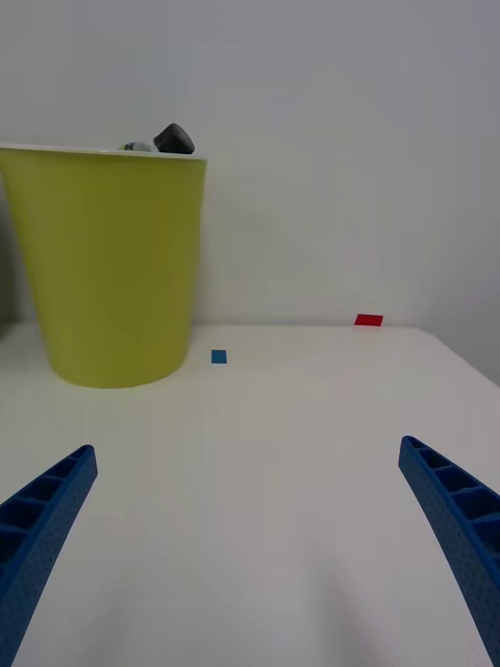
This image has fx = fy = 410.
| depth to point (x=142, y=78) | 0.458 m. |
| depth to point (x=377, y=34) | 0.468 m. |
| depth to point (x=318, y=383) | 0.468 m. |
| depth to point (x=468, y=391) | 0.475 m. |
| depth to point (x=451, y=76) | 0.497 m. |
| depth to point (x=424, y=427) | 0.402 m. |
